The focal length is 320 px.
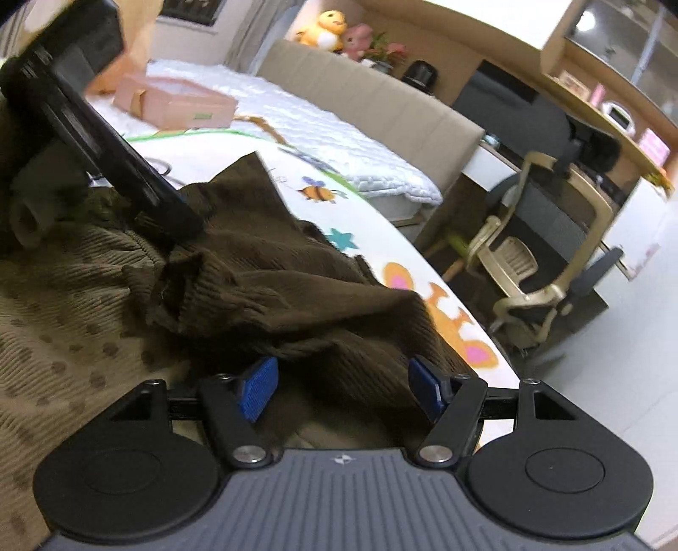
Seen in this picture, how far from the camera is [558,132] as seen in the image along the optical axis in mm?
1237

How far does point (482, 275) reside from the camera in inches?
46.16

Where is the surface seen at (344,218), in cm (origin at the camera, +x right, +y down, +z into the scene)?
(-0.1, -9.9, 44.0)

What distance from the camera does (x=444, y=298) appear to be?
39.1cm

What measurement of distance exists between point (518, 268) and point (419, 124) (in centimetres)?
76.6

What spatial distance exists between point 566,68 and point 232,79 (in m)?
1.837

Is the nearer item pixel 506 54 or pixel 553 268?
pixel 553 268

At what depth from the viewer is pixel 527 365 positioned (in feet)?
4.829

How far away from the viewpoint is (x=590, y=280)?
754 millimetres

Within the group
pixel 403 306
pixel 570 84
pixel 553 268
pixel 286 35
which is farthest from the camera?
pixel 286 35

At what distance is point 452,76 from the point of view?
1547mm

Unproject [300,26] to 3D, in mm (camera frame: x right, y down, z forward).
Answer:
(-300, -1759, 1573)

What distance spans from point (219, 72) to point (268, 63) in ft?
1.820

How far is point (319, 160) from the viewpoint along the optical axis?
0.667m

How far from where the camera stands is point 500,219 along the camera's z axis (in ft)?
3.866

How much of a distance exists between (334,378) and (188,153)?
0.404 metres

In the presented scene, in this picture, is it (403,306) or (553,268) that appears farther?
(553,268)

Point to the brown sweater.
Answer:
[271,276]

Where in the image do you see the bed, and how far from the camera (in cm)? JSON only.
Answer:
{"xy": [373, 221], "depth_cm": 47.6}
